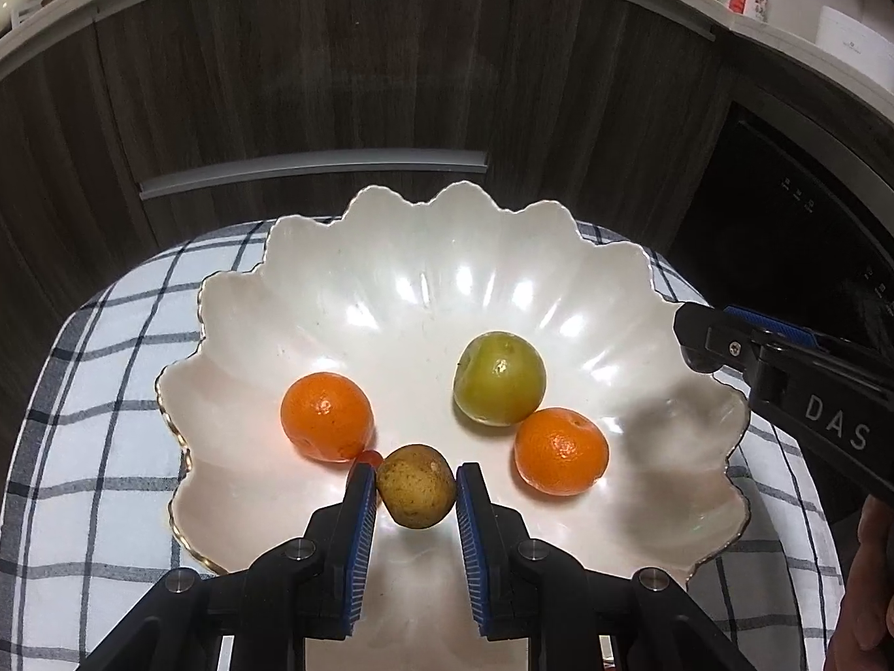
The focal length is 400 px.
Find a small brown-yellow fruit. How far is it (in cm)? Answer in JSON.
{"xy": [415, 485], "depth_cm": 10.9}
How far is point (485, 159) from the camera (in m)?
0.556
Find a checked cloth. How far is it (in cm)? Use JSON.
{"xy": [93, 450], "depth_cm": 18.7}
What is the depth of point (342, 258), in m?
0.239
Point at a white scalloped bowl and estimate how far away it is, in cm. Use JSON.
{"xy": [420, 280], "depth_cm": 25.9}
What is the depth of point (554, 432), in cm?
17.0
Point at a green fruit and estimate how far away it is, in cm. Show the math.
Pixel: (499, 377)
Edge pixels: (485, 425), (515, 335)
Span in the image = √((515 − 485)² + (425 − 335)²) = 95 px
Physical span ≈ 4.6 cm
Depth = focal length × physical span ÷ span in the image = 400 × 4.6 ÷ 95 = 19.4 cm
